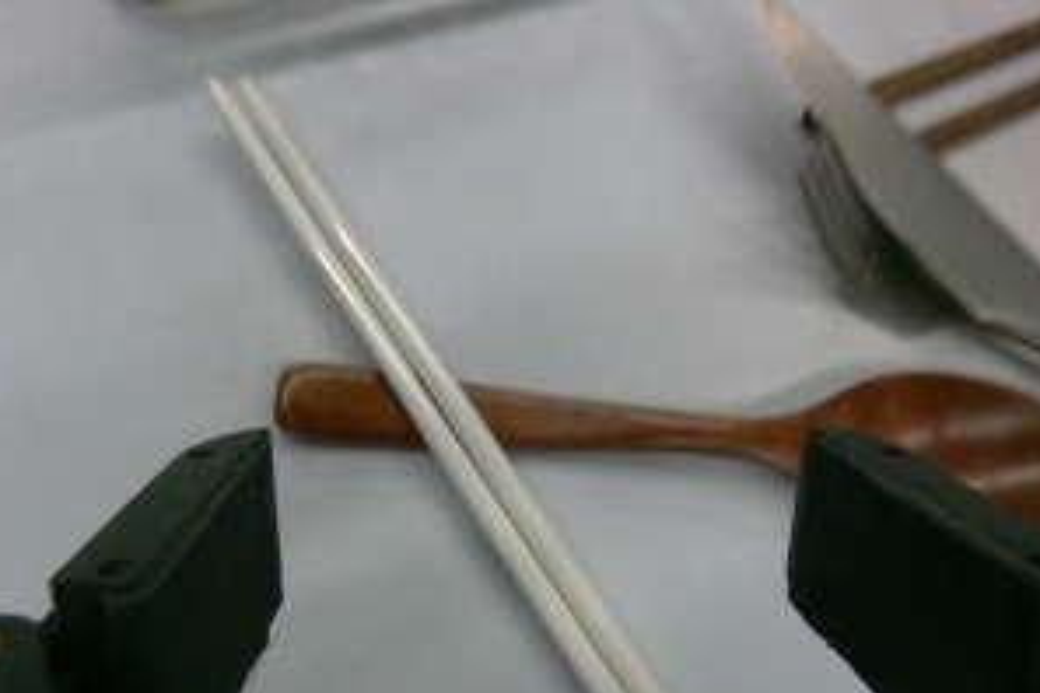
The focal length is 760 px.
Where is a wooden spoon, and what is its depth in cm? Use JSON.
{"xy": [992, 435], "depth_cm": 16.9}
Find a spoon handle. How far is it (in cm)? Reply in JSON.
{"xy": [334, 400], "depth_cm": 16.1}
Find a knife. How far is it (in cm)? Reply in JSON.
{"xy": [968, 253], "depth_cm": 17.8}
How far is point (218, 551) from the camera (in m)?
0.08
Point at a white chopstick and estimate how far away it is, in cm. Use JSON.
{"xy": [607, 663], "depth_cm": 16.1}
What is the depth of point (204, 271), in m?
0.17
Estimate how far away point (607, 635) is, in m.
0.16
